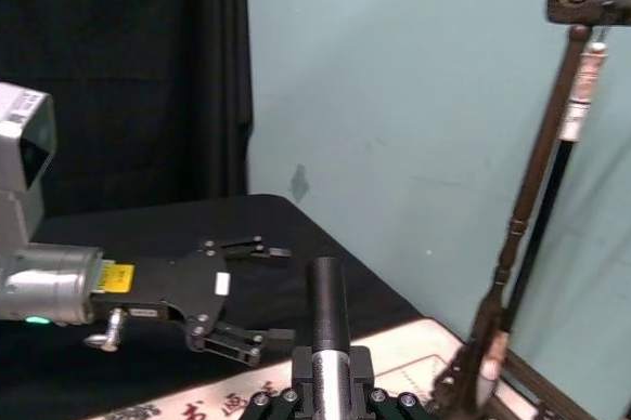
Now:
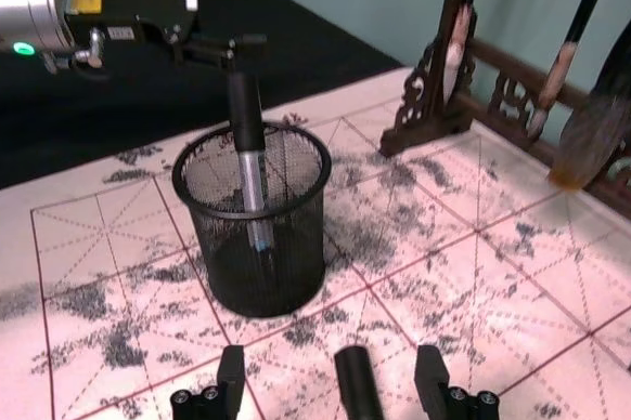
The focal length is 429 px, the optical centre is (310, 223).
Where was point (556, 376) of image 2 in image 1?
out of view
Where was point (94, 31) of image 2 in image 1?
[116, 313]
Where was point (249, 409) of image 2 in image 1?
out of view
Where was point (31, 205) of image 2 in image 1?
out of view
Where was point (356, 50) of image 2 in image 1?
[371, 289]
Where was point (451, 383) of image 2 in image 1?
out of view
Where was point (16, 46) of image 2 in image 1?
[30, 318]
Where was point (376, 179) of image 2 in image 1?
out of view
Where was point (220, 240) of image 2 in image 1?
out of view
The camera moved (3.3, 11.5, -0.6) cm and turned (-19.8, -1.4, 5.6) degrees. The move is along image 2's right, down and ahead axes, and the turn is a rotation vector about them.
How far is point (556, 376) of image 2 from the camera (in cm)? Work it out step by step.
Same point in image 1: out of view, so can't triangulate
Estimated depth ≈ 25.0 cm
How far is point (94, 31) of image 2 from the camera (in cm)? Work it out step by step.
Same point in image 1: (116, 313)
Lens distortion: small
Without the rotation = (116, 313) rotated by (19.8, 1.4, -5.6) degrees = (134, 181)
Parallax in y = 181 − 31 = 150 px
Pixels from centre = 181 − 223 = -42 px
Depth = (focal length × move down − pixels from centre × move ahead) ÷ parallax = (429 × 11.5 − (-42) × (-0.6)) ÷ 150 = (4933.5 − 25.2) ÷ 150 = 4908.3 ÷ 150 = 32.7 cm
